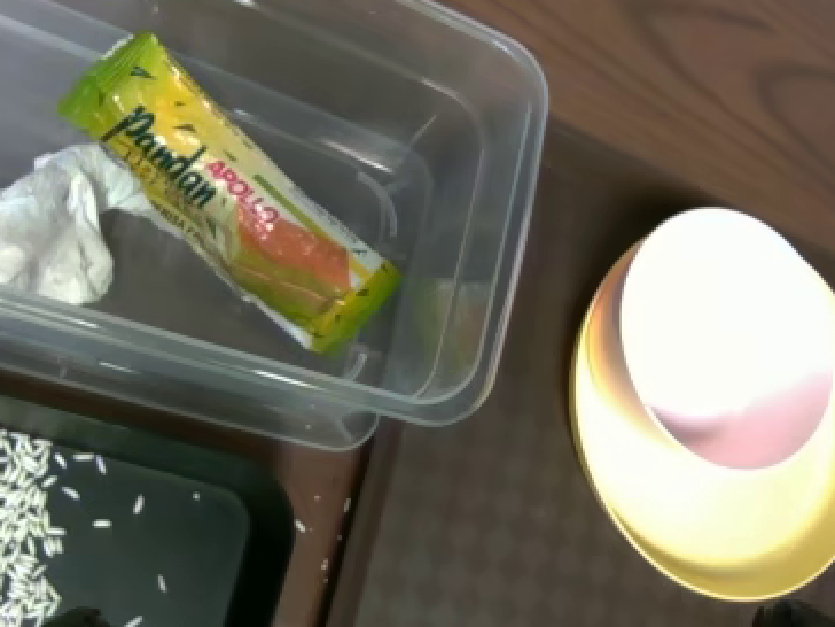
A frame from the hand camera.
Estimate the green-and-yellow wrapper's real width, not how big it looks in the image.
The width of the green-and-yellow wrapper is 4.3cm.
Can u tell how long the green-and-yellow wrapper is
Along its longest axis, the green-and-yellow wrapper measures 13.3cm.
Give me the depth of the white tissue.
Measured from the camera, the white tissue is 24.6cm away.
